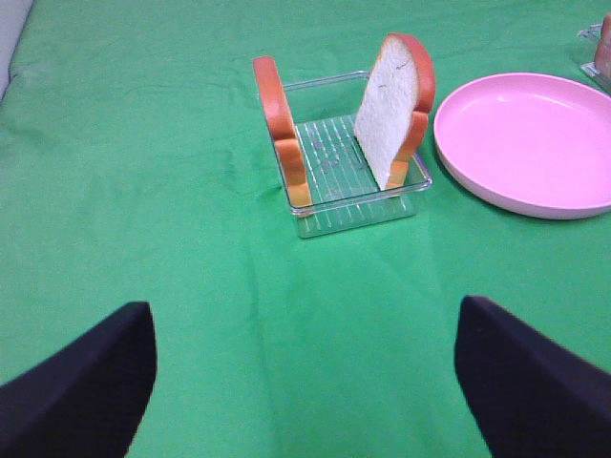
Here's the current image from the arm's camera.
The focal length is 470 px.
The point at (172,163) — depth? Reply in plain English.
Maybe 53.2 cm.
Can you estimate how far the point at (172,163) is from the point at (452,363)? Reply in plain English.
Best guess: 35.4 cm.
Which one is more distant from the lens: the point at (360,388) or the point at (206,242)? Reply in plain English.
Looks like the point at (206,242).
Using depth, how far is the point at (206,242) from the point at (360,388)? Reply in plain English.
Estimated: 19.7 cm.
